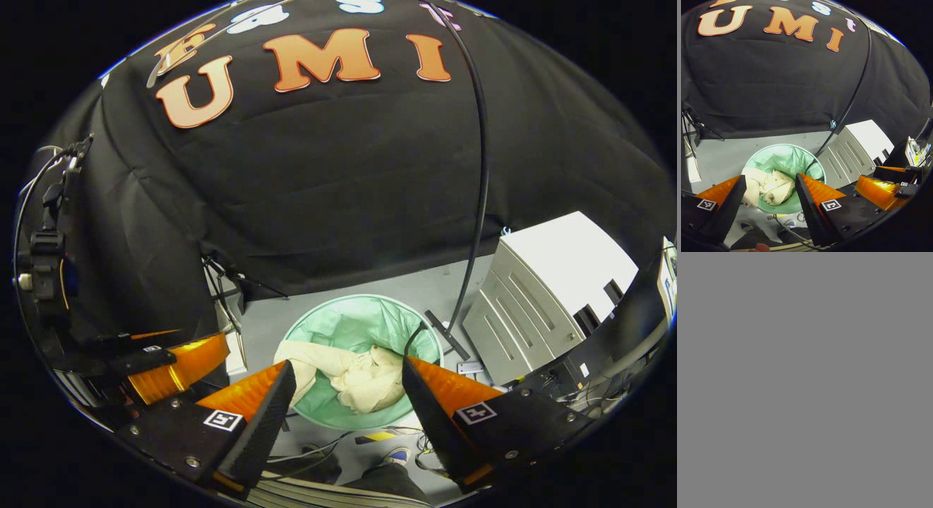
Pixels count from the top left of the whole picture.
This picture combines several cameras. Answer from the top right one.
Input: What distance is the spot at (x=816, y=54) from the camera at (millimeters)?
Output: Roughly 583 millimeters.
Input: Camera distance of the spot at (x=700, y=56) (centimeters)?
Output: Approximately 27.7 centimeters.
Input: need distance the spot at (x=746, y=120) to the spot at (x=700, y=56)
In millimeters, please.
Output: Approximately 643 millimeters.
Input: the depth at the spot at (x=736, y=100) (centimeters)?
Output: About 60.9 centimeters.
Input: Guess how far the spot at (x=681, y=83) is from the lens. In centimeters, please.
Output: That's 28.2 centimeters.
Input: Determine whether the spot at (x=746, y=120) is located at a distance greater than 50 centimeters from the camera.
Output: yes
